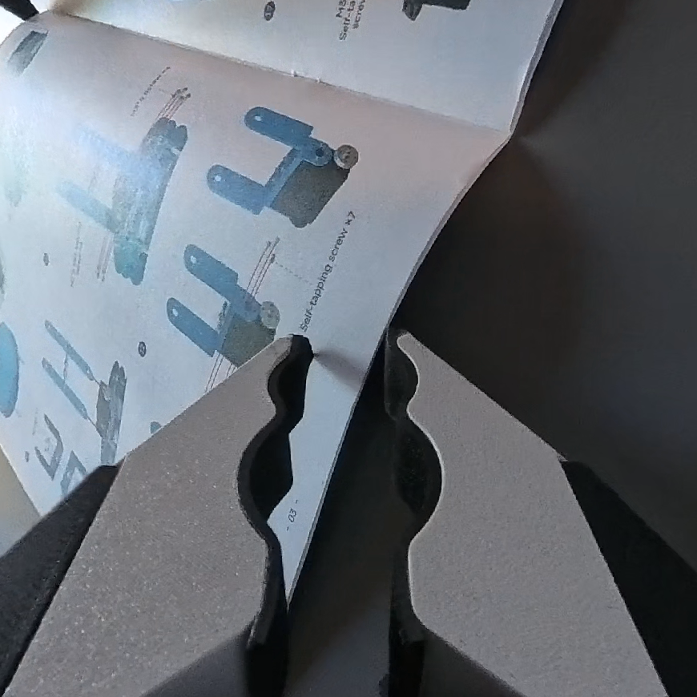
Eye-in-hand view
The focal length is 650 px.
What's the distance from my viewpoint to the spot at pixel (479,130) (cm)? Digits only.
14.5
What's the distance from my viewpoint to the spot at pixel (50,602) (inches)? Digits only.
2.9
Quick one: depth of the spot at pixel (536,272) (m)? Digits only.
0.133
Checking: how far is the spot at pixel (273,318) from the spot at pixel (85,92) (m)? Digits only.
0.146
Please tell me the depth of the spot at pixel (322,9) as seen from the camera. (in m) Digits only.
0.185
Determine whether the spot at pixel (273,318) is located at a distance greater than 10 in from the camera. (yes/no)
no
